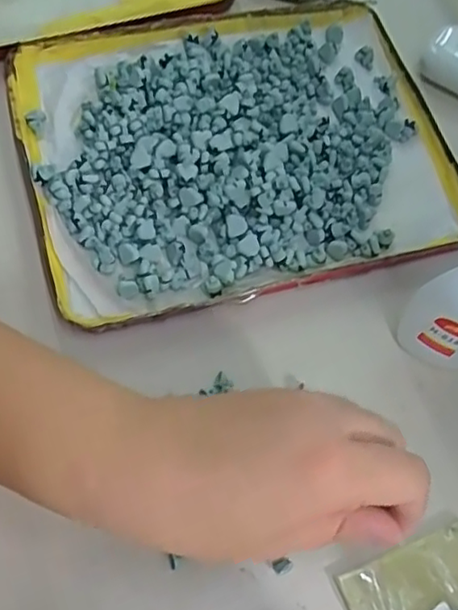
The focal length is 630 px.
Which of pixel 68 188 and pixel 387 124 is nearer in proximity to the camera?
pixel 68 188

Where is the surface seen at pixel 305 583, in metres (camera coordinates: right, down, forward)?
(0.035, 0.127, 0.280)

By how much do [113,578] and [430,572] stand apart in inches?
5.70

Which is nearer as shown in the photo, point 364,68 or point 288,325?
point 288,325

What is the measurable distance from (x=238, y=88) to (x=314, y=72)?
6.0 cm

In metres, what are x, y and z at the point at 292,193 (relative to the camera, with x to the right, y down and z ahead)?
(0.036, -0.062, 0.358)

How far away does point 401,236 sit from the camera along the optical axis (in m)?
0.37

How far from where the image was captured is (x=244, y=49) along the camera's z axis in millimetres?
420

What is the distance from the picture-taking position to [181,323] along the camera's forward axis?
333 mm

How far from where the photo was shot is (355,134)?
0.39 m

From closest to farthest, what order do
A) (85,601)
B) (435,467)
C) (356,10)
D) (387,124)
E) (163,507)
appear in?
1. (163,507)
2. (85,601)
3. (435,467)
4. (387,124)
5. (356,10)

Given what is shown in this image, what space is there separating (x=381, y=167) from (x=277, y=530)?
0.821ft

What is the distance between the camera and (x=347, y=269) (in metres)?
0.35

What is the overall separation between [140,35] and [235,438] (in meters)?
0.31

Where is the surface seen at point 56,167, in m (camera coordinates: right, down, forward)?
(-0.097, -0.077, 0.362)

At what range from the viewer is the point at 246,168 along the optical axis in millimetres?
360

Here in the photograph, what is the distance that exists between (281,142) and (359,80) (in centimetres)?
8.6

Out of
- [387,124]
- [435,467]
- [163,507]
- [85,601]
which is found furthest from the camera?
[387,124]

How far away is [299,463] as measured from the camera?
0.21m

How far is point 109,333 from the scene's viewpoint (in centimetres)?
32.7

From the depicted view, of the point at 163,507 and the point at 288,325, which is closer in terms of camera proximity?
the point at 163,507

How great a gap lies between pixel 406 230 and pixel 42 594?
0.27 metres

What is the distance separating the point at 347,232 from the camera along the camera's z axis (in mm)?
360
